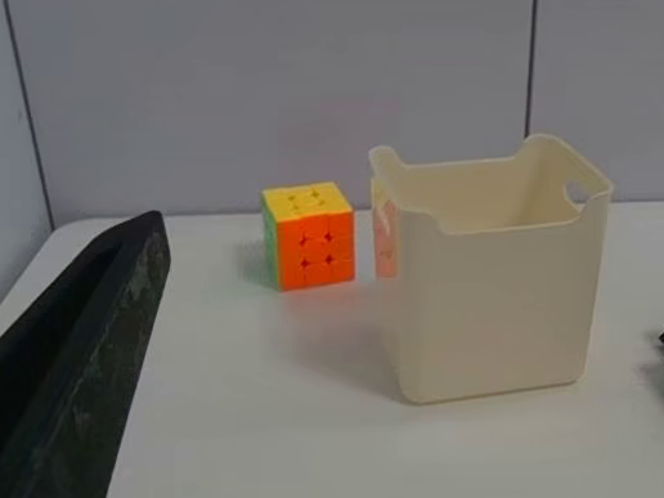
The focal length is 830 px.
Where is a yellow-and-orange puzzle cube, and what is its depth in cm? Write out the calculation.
Pixel: (306, 210)
Endpoints: (304, 186), (316, 284)
Size in the image = √((316 - 304)² + (284 - 186)²) = 99 px
Actual size ≈ 7.2 cm
Distance from the camera = focal length · actual size / size in the image = 830 · 7.2 / 99 = 60.4 cm
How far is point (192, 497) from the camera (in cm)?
41.1
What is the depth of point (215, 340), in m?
0.54
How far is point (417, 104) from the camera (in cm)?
67.8
